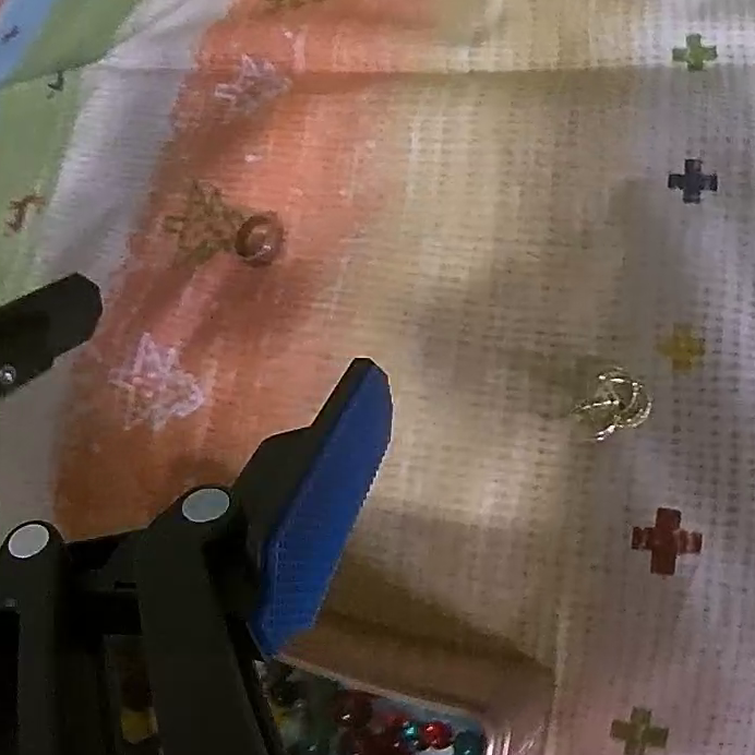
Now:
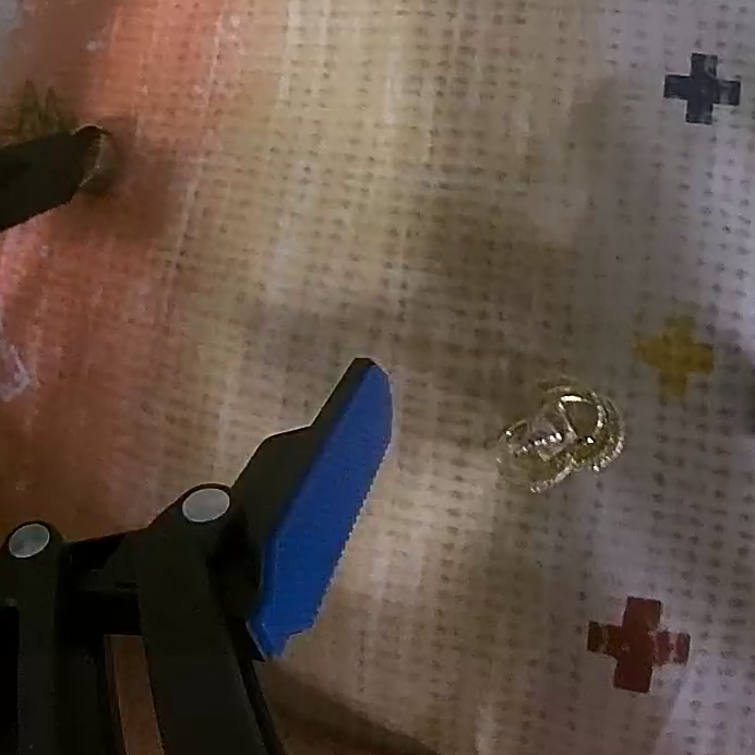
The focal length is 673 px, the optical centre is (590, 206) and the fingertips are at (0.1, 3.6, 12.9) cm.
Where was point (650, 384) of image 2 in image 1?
[667, 368]
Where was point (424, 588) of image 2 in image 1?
[519, 518]
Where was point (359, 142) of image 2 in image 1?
[467, 226]
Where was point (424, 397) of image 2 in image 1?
[519, 387]
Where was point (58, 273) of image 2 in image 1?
[230, 321]
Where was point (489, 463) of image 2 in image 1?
[563, 428]
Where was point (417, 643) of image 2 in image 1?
[512, 558]
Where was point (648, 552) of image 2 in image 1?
[670, 477]
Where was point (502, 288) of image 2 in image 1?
[569, 316]
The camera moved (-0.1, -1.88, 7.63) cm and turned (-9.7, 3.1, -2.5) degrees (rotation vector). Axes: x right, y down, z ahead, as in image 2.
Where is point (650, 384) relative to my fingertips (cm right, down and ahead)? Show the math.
In image 1: (667, 368)
Lens distortion: small
Corrected for the turn = (667, 368) rotated by (9.7, -3.1, 2.5) degrees = (624, 253)
Parallax in y = 253 − 384 = -131 px
Pixels from centre = 253 − 206 = 47 px
Depth = (focal length × move down − pixels from centre × move ahead) / parallax = (673 × (-1.88) − 47 × 7.63) / (-131) = (-1265.24 − 358.61) / (-131) = -1623.85 / (-131) = 12.4 cm
Right of the camera = (x − centre x) × depth / focal length = (650 − 590) × 12.4 / 673 = 1.1 cm
Down from the camera = (y − centre y) × depth / focal length = (384 − 206) × 12.4 / 673 = 3.3 cm
Offset = (right, down, depth) − fingertips = (1.1, 3.3, 12.4) − (0.1, 3.6, 12.9) = (1.0, -0.3, -0.5) cm
Between the fingers? yes
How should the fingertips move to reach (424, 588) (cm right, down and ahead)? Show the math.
In image 1: (519, 518)
Lens distortion: too large to triangulate
Depth ≈ 11.6 cm
Right of the camera ≈ -3.3 cm
Down from the camera ≈ 7.6 cm
Offset = (right, down, depth) − fingertips = (-3.3, 7.6, 11.6) − (0.1, 3.6, 12.9) = (-3.4, 4.0, -1.3) cm
Between the fingers? no
